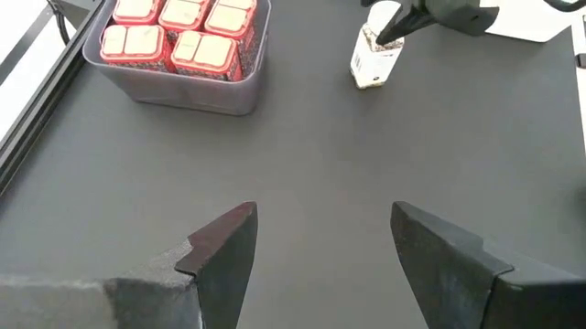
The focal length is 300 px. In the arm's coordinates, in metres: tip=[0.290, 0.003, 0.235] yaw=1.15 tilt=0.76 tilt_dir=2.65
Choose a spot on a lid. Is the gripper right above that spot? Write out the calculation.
Lid: pixel (226, 19)
Where the gripper would land: (290, 271)
Error right in the image ≈ -0.081 m
Error up in the image ≈ 0.267 m
Image right, in the arm's axes = (cos(yaw), sin(yaw)) = (cos(1.15), sin(1.15)) = (0.408, 0.913)
Image up, in the arm's axes = (-sin(yaw), cos(yaw)) = (-0.913, 0.408)
Move = error right · image right + error up · image up = -0.081 · (0.408, 0.913) + 0.267 · (-0.913, 0.408) = (-0.277, 0.035) m
Goal = tip + move = (0.290, 0.003) + (-0.277, 0.035) = (0.013, 0.038) m
Distance to move = √((-0.277)² + 0.035²) = 0.279 m
Lined up (within 0.02 m)? 0.279 ≥ 0.02, so no
